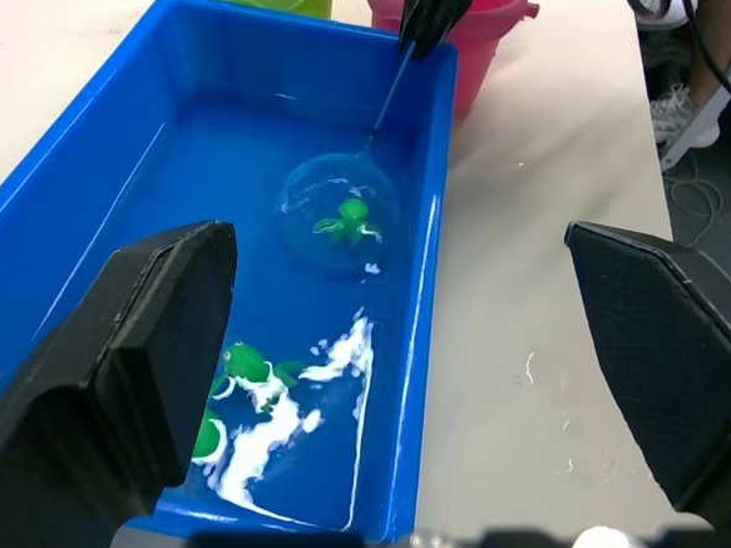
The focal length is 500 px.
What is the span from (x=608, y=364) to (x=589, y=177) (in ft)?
1.034

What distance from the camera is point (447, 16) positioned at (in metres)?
0.263

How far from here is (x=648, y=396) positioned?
0.073 m

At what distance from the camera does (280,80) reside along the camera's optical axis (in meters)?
0.325

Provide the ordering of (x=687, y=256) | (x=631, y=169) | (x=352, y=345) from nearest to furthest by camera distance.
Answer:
(x=687, y=256), (x=352, y=345), (x=631, y=169)

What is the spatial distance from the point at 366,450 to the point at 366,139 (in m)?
0.204

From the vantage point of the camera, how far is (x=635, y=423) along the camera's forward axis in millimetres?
77

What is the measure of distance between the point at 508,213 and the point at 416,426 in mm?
194

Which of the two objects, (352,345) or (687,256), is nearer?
(687,256)

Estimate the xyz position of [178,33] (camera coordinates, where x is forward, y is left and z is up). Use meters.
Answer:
(0.303, 0.118, 0.152)

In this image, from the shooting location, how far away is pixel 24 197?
213mm

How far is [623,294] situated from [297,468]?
0.176m

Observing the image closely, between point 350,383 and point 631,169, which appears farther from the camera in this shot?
point 631,169

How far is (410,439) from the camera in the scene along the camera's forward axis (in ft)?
0.579

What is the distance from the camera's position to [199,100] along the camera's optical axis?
0.338 meters

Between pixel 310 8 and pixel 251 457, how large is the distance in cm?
28.2

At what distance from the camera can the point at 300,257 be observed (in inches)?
10.82

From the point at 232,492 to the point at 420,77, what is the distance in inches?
9.86

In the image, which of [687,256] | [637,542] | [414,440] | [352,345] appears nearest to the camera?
[637,542]

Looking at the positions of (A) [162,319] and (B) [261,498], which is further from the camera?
(B) [261,498]

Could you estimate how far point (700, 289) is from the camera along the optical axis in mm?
64

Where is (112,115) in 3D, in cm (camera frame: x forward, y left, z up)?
(26.4, 13.8, 8.6)

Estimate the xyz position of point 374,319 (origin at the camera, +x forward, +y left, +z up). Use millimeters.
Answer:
(261, -5, -24)
